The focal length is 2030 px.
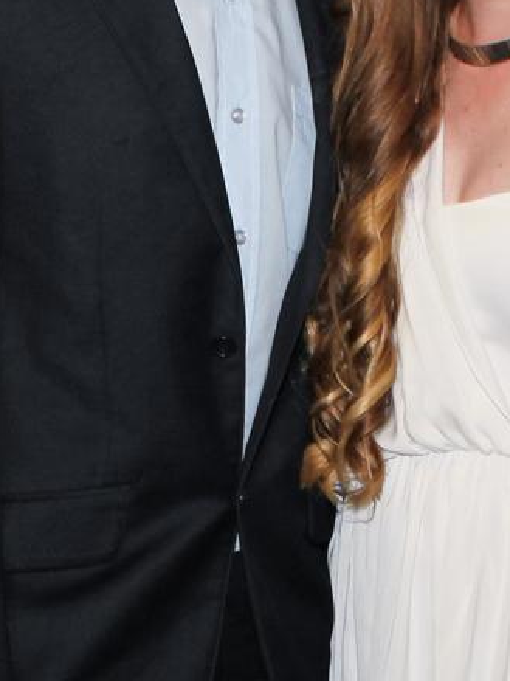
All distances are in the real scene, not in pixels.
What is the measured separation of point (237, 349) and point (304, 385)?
12 centimetres

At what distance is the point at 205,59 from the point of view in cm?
182

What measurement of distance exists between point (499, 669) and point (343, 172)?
18.8 inches

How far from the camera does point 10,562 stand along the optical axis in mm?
1752

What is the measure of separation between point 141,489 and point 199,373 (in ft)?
0.36

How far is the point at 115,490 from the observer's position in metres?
1.75

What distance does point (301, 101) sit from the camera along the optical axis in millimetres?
1897

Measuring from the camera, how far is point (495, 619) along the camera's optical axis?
184cm

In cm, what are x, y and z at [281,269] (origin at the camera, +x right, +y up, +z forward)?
(2, 6, 182)

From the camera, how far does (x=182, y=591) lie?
1.80 meters

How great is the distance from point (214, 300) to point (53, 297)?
0.14 metres

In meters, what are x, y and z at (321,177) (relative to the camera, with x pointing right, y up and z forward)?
(0.06, 0.15, 1.87)

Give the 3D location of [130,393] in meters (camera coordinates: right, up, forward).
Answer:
(-0.11, -0.04, 1.73)

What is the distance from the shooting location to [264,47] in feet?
6.09

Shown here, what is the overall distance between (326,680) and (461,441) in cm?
27

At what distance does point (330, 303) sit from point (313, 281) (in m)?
0.04

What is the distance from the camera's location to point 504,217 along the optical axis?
71.2 inches

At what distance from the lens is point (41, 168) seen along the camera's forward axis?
1.71m
